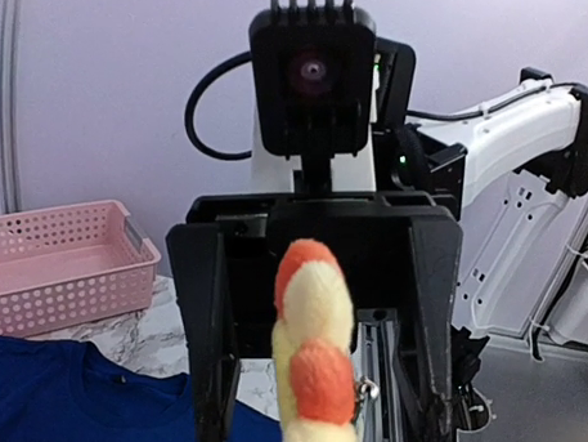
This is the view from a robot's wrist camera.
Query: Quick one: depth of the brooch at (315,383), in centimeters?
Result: 6.0 cm.
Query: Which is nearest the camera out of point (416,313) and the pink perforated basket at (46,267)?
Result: Point (416,313).
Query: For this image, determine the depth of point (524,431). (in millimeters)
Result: 517 mm.
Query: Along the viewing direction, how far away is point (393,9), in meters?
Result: 0.556 m.
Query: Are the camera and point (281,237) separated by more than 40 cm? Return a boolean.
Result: False
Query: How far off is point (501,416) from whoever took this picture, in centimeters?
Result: 54.1 cm.
